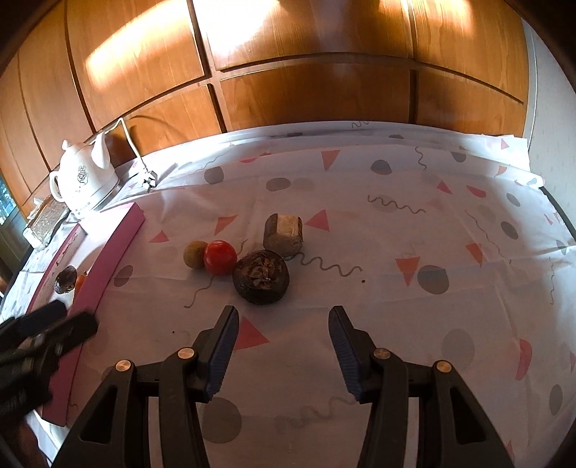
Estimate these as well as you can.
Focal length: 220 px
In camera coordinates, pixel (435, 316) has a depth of 12.8 centimeters.
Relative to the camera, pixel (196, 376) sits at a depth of 6.6 centimeters.
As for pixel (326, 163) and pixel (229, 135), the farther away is pixel (229, 135).
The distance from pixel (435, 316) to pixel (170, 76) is 54.9 centimeters.
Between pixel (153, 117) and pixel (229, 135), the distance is 19.9 centimeters.
